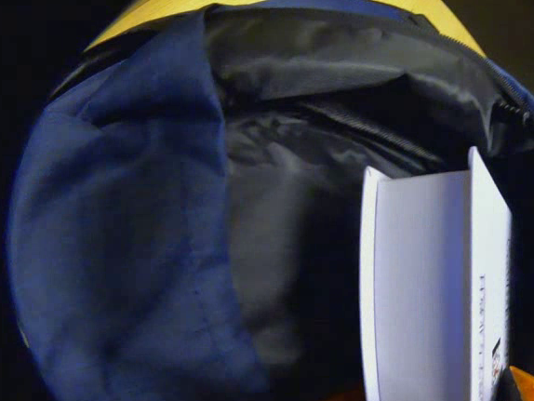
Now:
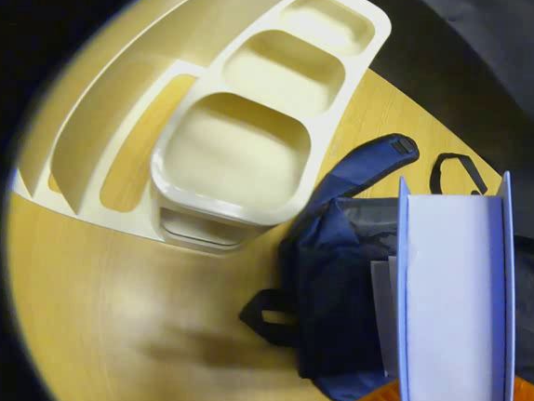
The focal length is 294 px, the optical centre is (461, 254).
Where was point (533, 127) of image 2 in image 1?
out of view
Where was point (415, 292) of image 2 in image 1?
moved
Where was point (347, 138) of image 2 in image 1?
out of view
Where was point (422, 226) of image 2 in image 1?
moved
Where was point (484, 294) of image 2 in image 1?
moved
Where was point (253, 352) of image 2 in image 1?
out of view
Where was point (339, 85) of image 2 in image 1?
out of view
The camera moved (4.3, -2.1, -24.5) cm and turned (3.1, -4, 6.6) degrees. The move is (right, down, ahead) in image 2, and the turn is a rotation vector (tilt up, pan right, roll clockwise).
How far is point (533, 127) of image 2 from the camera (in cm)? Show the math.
Same point in image 1: out of view, so can't triangulate
Depth by eye: about 53.3 cm
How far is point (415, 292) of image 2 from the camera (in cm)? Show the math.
Same point in image 1: it moved, so can't triangulate
Depth by eye: about 10.1 cm
